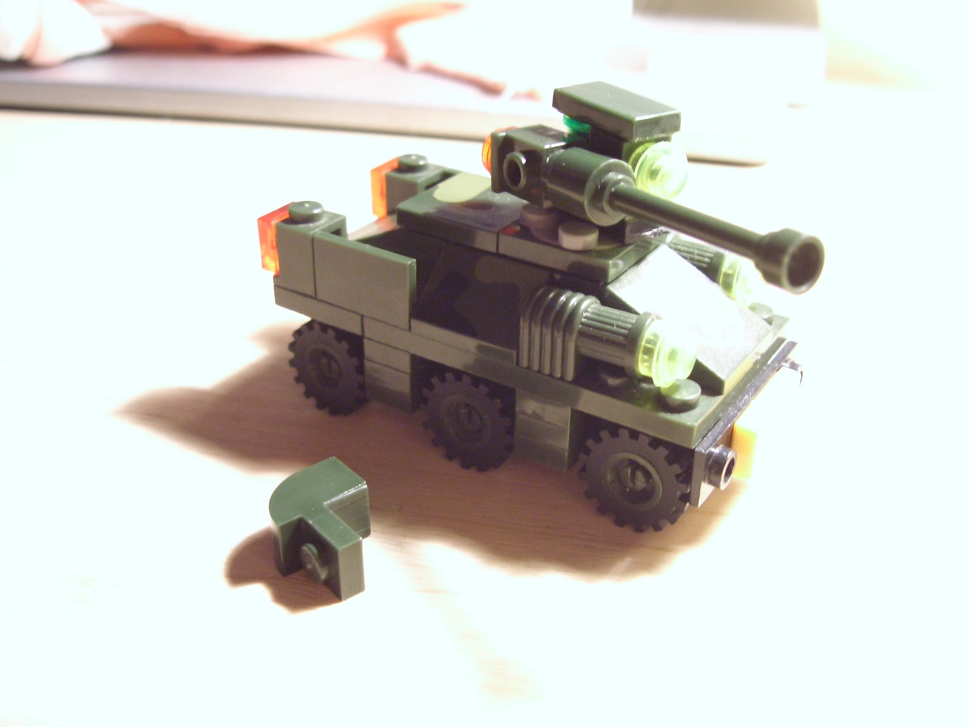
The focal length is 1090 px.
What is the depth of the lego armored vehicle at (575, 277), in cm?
14.4
